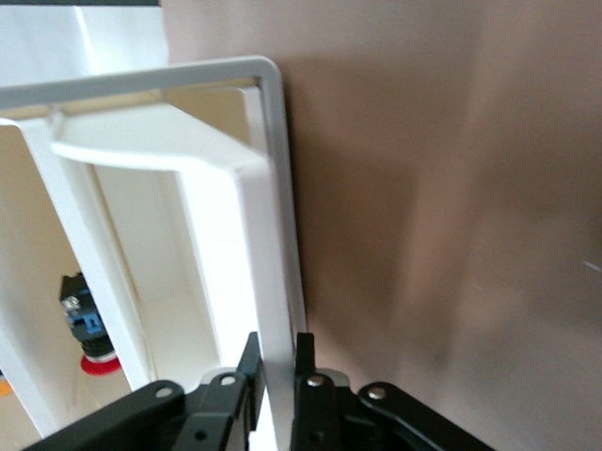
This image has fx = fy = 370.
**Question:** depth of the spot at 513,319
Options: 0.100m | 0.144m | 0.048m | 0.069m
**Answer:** 0.144m

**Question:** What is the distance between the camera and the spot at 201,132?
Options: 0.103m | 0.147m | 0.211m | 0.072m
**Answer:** 0.147m

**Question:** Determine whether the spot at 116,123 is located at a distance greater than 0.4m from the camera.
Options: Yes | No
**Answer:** No

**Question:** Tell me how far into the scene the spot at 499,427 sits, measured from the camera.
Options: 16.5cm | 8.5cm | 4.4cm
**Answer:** 16.5cm

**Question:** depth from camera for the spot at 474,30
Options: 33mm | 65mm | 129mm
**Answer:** 129mm

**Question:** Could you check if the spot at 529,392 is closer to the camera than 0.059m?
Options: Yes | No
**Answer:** No

